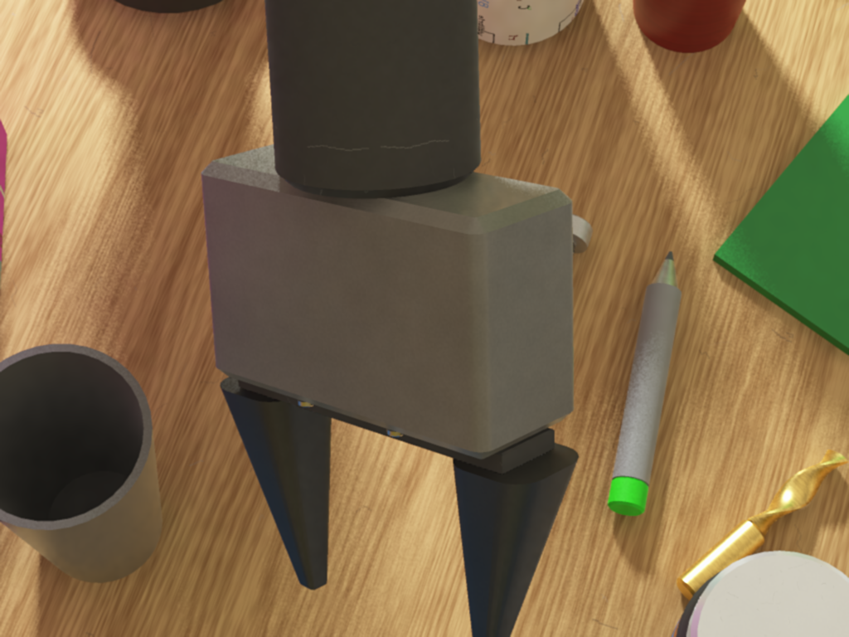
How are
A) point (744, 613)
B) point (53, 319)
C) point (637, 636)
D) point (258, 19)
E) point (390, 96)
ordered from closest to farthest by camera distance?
1. point (390, 96)
2. point (744, 613)
3. point (637, 636)
4. point (53, 319)
5. point (258, 19)

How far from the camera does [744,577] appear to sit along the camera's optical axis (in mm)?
588

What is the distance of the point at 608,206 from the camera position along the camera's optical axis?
0.774 meters

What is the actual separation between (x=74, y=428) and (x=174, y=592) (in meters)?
0.076

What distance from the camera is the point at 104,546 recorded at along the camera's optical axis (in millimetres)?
651

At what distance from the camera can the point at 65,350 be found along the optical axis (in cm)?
63.6

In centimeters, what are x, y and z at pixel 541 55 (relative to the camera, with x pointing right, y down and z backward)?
(5.2, -11.6, -80.4)

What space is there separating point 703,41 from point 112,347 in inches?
11.33

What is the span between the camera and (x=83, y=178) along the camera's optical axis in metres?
0.780

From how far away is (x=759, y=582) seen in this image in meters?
0.587

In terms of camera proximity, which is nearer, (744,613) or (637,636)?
(744,613)

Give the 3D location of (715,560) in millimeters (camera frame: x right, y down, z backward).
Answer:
(112, 93, -699)

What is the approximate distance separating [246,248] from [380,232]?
0.053 meters

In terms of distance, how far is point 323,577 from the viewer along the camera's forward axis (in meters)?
0.544

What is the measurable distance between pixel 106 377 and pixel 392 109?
0.235 meters

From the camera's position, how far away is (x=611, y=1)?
32.12 inches

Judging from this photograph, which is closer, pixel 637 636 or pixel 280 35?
pixel 280 35
